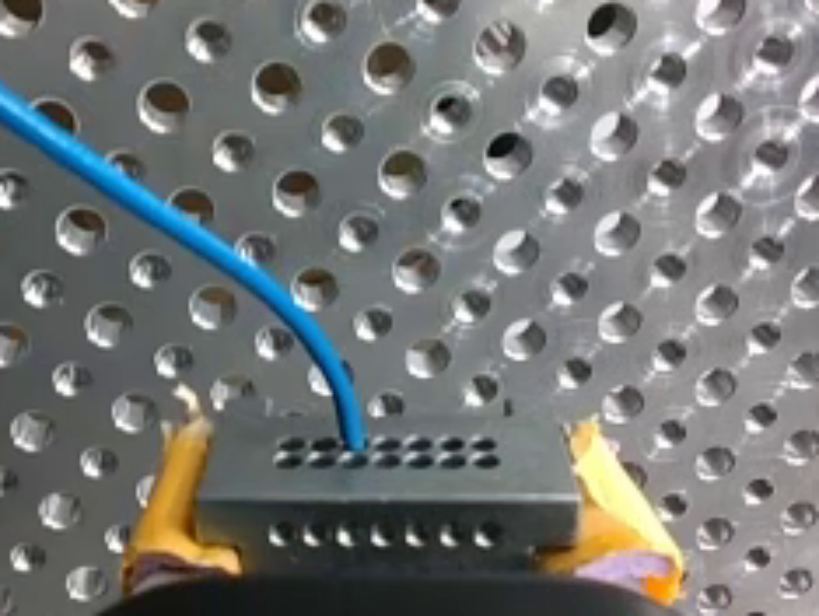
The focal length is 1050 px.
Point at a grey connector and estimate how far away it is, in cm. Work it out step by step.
Pixel: (390, 526)
Opposite edges: (197, 497), (579, 492)
Span in the image = sqrt((579 - 197)**2 + (497 - 492)**2) = 382 px
True span ~ 4.2 cm
Distance = focal length * true span / span in the image = 1050 * 4.2 / 382 = 11.5 cm
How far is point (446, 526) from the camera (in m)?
0.12
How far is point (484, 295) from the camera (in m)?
0.21
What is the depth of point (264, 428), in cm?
12.8
